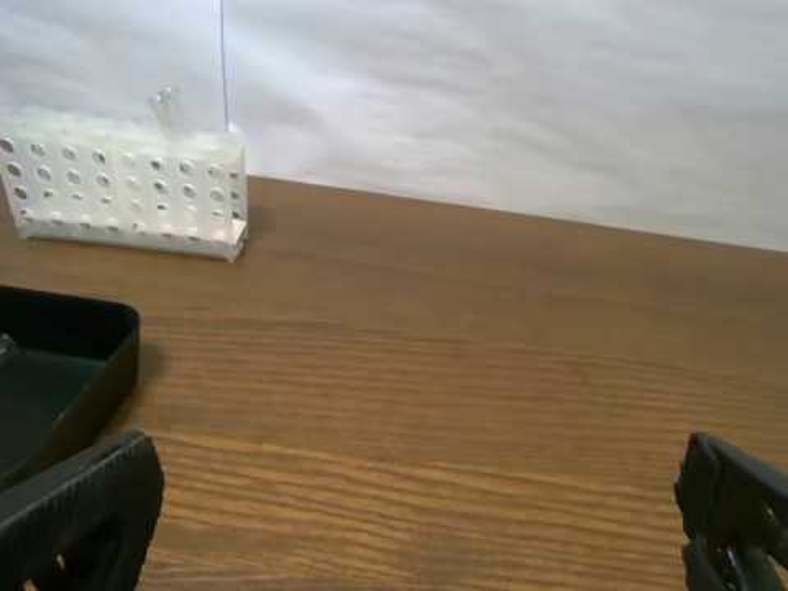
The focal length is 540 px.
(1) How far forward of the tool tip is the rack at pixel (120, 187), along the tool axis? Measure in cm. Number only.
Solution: 32.3
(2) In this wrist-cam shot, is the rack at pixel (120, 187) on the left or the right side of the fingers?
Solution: left
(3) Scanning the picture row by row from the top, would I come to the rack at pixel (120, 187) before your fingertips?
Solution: yes
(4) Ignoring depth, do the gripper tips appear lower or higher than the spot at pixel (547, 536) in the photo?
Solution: higher
